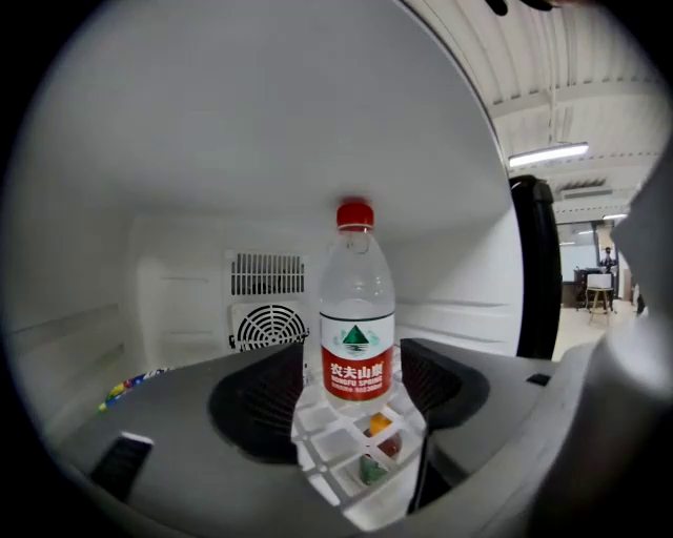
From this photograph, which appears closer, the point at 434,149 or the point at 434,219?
the point at 434,149

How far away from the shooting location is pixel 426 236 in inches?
7.58

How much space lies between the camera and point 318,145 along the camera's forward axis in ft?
0.24

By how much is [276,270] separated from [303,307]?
59mm

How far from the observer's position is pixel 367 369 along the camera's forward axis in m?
0.10

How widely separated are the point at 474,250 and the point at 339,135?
0.17 metres

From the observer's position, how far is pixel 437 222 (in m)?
0.17

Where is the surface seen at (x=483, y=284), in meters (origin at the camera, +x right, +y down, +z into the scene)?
(0.142, 0.020, 0.136)

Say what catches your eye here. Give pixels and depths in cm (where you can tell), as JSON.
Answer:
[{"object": "white wire grid shelf", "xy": [337, 447]}, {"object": "round fan grille", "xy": [265, 325], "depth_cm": 16.7}, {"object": "clear plastic water bottle", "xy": [355, 305]}]

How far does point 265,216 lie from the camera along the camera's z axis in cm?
15.5

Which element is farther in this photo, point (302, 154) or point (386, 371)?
point (386, 371)

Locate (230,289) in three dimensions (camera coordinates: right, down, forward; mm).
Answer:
(-128, 27, 151)

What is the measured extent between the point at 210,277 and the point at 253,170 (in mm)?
126

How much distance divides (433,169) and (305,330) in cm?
21.6

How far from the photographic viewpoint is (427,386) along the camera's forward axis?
56 mm

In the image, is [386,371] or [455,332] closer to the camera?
[386,371]

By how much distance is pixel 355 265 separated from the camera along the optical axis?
0.357 ft

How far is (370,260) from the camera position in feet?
0.37
